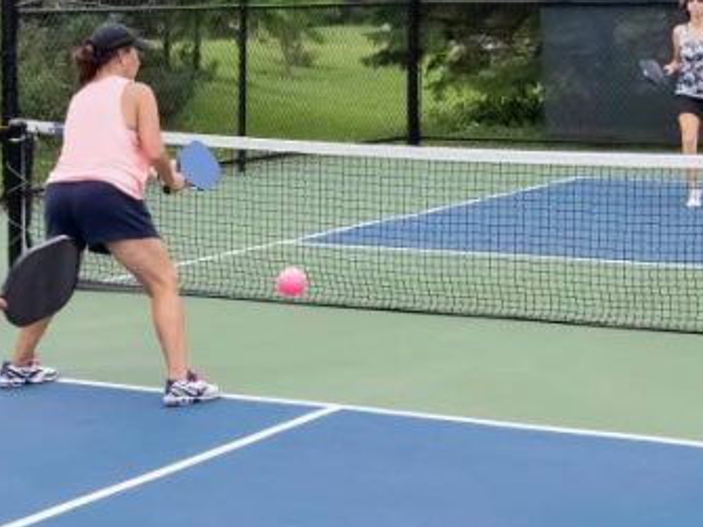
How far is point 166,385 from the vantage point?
8781 mm

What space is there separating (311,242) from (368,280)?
1677mm

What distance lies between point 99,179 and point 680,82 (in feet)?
23.7

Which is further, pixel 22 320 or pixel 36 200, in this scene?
pixel 36 200

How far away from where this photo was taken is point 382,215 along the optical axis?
1517 cm

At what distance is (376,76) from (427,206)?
779cm

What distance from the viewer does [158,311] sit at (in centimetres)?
865

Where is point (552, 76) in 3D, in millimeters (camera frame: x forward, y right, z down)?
(20015, 1906, -1767)

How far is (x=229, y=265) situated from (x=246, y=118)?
5.61m

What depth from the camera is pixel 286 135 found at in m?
20.1

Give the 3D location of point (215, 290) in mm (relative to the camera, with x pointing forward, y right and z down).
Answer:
(11667, -747, 150)

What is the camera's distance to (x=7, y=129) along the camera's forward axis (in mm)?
11311

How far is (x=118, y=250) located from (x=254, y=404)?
0.88 meters

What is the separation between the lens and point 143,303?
11187 millimetres

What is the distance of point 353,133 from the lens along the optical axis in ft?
69.7

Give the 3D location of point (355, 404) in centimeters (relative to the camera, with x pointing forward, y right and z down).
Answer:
(863, 2, 57)

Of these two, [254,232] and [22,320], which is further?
[254,232]

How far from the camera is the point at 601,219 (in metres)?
14.8

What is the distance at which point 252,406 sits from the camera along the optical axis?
8.62 metres

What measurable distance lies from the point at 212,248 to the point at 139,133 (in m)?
4.65
